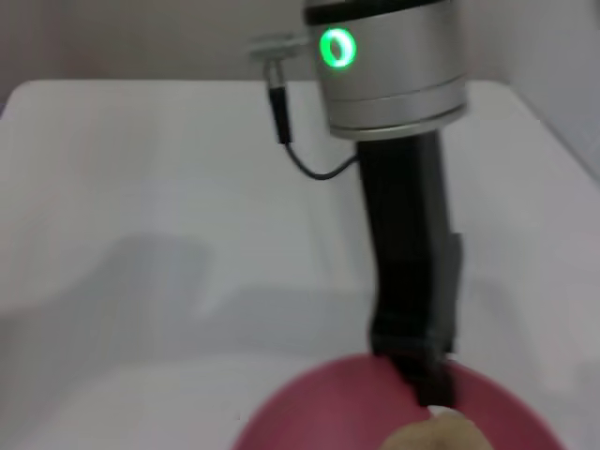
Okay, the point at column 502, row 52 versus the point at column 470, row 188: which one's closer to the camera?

The point at column 470, row 188.

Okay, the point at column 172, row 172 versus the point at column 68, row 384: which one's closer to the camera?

The point at column 68, row 384.

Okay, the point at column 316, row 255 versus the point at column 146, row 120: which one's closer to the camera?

The point at column 316, row 255.

